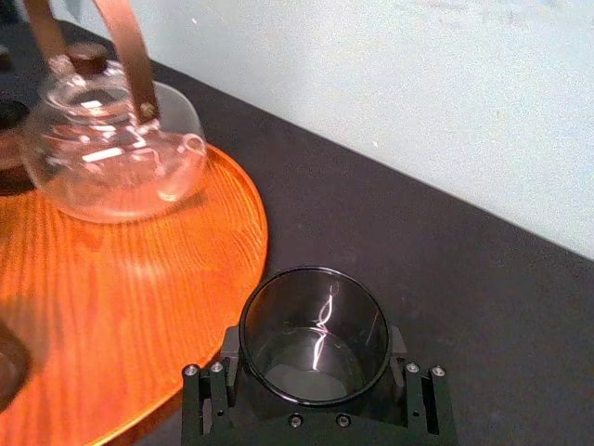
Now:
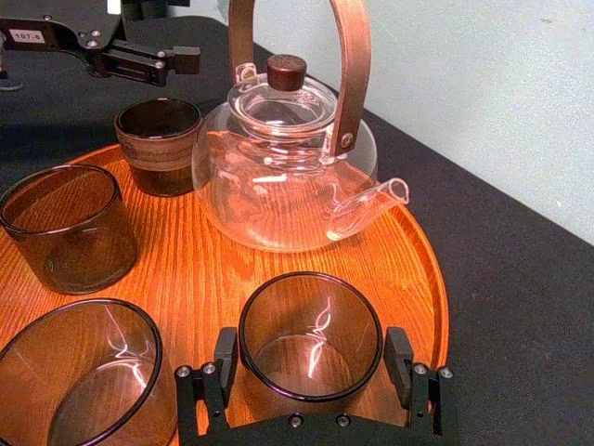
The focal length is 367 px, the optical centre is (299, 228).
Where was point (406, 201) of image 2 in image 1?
[201, 152]
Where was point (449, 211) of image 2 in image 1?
[286, 165]
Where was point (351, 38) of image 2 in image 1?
[114, 21]
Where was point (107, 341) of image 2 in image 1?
out of view
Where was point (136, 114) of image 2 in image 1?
out of view
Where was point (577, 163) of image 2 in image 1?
[375, 107]
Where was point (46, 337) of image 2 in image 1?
out of view
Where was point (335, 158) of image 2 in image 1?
[147, 128]
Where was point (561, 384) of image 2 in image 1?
[361, 276]
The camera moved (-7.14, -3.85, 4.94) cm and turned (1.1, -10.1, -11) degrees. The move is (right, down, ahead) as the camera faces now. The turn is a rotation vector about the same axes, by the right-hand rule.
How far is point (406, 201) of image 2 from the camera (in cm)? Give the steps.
In image 1: (201, 152)
Lens distortion: small
With the camera's turn undone = (201, 152) rotated by (-1.1, 10.1, 11) degrees = (283, 151)
Disparity in x = 283 - 406 = -123 px
Pixels from centre = 283 - 299 = -16 px
Depth = (focal length * move right - pixels from centre * move ahead) / disparity = (367 * (-7.14) - (-16) * 4.94) / (-123) = (-2620.38 - (-79.04)) / (-123) = -2541.34 / (-123) = 20.7 cm
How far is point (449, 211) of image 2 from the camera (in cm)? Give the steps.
In image 1: (286, 165)
Lens distortion: small
With the camera's turn undone = (286, 165) rotated by (-1.1, 10.1, 11) degrees = (362, 176)
Disparity in x = 362 - 449 = -87 px
Pixels from centre = 362 - 299 = 63 px
Depth = (focal length * move right - pixels from centre * move ahead) / disparity = (367 * (-7.14) - 63 * 4.94) / (-87) = (-2620.38 - 311.22) / (-87) = -2931.6 / (-87) = 33.7 cm
